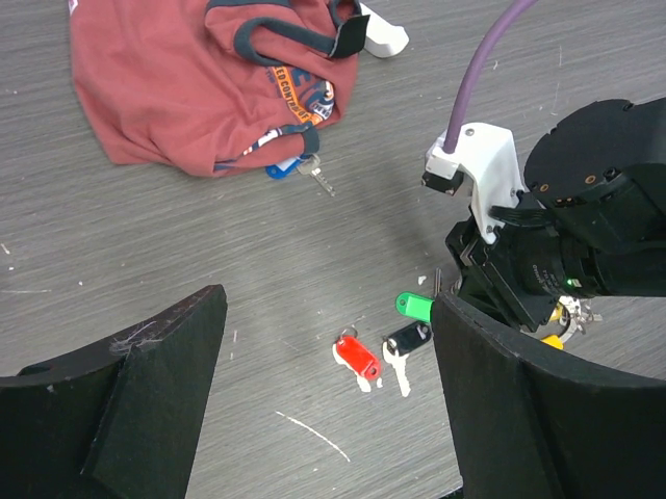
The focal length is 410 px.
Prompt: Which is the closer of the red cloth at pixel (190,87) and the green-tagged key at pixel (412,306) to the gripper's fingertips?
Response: The green-tagged key

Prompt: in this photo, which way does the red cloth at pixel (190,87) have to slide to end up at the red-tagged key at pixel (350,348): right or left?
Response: Right

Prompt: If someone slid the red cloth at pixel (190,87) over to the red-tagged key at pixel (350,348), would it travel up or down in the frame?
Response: Down

